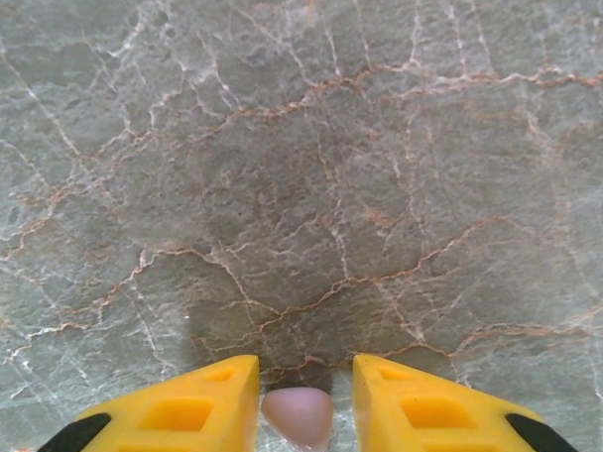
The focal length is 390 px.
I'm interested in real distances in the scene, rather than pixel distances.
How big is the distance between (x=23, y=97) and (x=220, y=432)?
0.072m

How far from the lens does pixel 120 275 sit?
0.087 metres

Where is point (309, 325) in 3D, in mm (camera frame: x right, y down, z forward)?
(2, 23, 89)

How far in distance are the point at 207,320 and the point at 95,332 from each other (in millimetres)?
28

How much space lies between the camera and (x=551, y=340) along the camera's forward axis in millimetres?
88

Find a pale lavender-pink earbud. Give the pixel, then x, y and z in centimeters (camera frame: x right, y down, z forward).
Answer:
(298,412), at (-0.1, 4.2, 8.7)

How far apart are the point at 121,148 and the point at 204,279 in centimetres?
3.2

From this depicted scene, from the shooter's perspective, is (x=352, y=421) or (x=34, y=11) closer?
(x=34, y=11)

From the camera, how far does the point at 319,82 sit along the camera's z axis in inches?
2.85

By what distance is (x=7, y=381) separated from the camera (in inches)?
3.83

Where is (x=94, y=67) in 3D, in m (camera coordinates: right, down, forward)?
(-0.039, -0.030, 0.073)

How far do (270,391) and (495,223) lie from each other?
6.5 centimetres

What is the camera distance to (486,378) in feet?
0.300

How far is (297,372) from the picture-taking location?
0.093 m

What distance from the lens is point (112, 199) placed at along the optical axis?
0.081 m

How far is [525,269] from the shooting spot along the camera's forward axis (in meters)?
0.082
